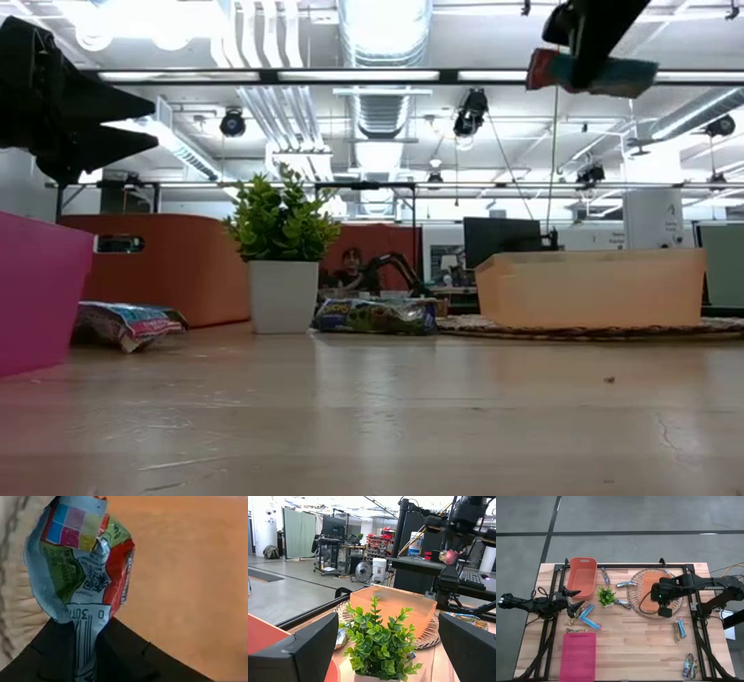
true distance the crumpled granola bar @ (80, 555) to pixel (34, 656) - 1.2 inches
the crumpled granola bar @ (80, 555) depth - 3.3 inches
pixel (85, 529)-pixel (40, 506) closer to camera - Pixel (85, 529)
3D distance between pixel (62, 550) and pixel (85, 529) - 0.3 inches
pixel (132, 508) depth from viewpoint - 13.3 inches
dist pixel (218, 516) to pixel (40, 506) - 8.0 inches
